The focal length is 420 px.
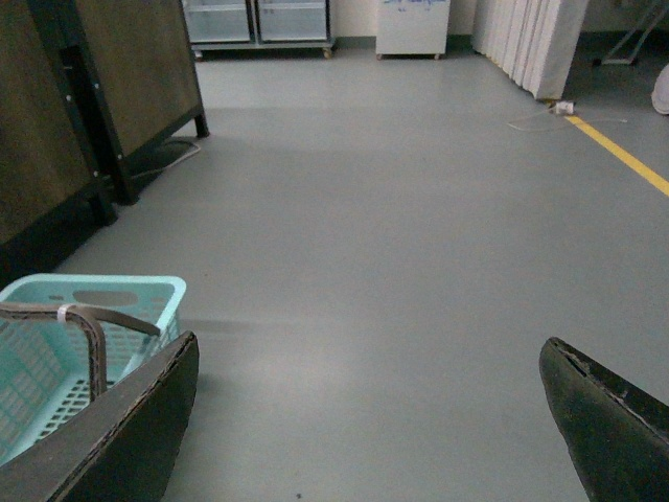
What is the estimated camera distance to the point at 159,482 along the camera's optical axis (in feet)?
0.27

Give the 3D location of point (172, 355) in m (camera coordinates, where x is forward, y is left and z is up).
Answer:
(0.086, 0.034, -0.021)

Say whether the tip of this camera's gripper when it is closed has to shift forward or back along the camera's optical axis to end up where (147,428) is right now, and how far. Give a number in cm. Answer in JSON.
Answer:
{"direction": "back", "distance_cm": 2.5}

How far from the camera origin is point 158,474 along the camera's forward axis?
0.08 metres

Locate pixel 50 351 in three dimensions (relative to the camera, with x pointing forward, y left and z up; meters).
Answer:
(0.689, 0.475, -0.160)

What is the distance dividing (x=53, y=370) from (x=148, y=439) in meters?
0.77

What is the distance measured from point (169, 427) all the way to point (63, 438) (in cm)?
2.2

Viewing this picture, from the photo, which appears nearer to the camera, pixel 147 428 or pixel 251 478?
pixel 147 428

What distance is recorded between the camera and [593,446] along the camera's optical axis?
0.268ft

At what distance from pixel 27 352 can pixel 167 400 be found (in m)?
0.73

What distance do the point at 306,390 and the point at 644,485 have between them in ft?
2.31

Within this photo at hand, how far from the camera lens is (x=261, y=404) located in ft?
2.35

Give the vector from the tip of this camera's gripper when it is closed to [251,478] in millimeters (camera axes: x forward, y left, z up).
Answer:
(511, 131, -307)

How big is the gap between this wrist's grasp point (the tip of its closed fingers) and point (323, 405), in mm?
655

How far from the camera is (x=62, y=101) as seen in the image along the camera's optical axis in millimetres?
1050

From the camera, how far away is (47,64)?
39.39 inches

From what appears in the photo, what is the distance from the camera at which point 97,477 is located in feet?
0.21

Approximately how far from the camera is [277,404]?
2.345 ft

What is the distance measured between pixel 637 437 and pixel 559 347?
0.02 metres

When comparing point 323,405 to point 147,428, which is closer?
point 147,428

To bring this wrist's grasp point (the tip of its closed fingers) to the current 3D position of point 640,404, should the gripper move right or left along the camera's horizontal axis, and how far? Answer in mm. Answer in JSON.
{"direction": "right", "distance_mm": 47}

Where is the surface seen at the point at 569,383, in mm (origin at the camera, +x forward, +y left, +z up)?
(88, -50, -27)

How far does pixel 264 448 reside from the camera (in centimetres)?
65.2

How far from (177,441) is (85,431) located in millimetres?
26
